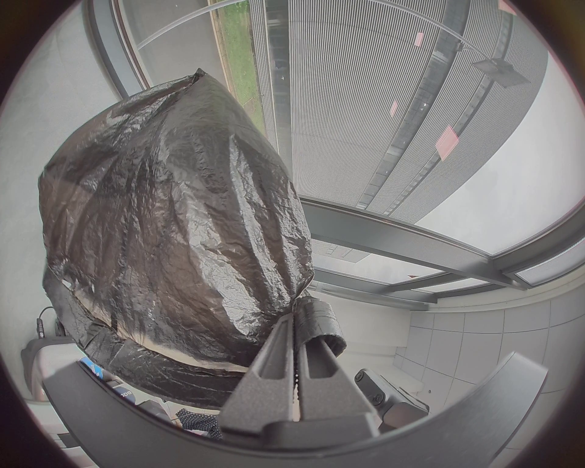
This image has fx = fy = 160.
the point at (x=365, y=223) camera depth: 0.704 metres.
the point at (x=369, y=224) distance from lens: 0.701 metres.
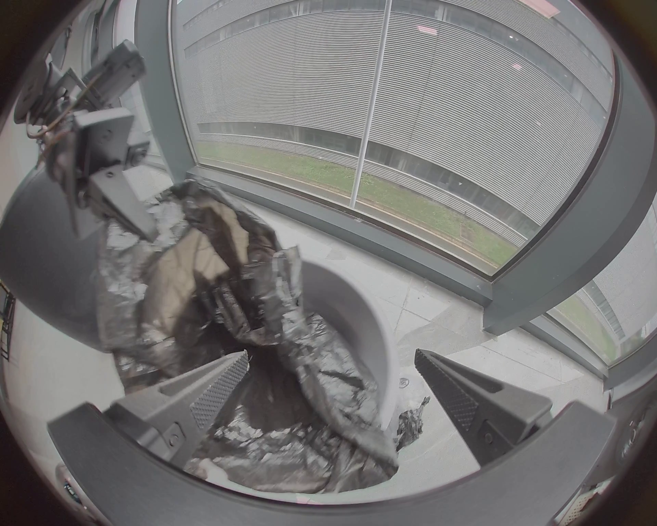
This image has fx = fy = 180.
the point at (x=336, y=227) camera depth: 0.508 metres.
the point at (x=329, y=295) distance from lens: 0.210 metres.
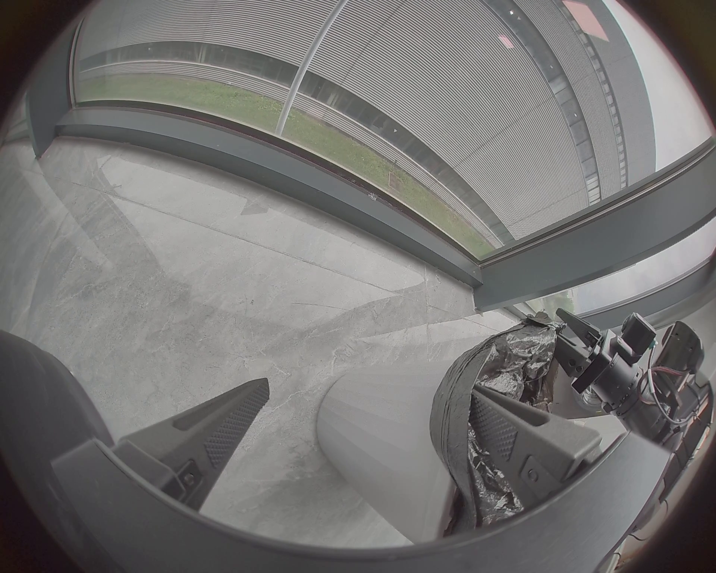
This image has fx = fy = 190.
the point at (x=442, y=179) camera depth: 0.356 metres.
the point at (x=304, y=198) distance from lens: 0.324 metres.
